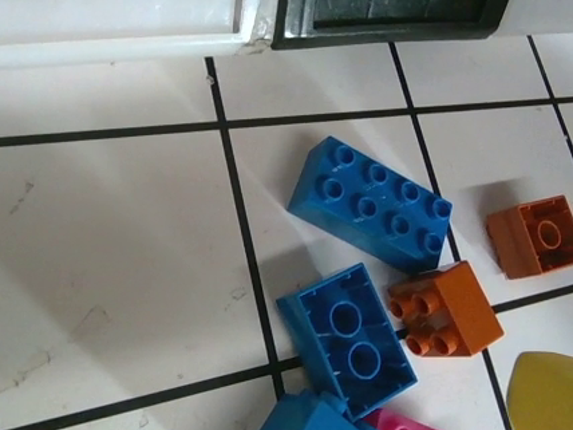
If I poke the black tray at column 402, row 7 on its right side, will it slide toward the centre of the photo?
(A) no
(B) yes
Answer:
B
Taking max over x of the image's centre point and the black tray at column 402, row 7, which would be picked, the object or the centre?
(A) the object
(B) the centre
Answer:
A
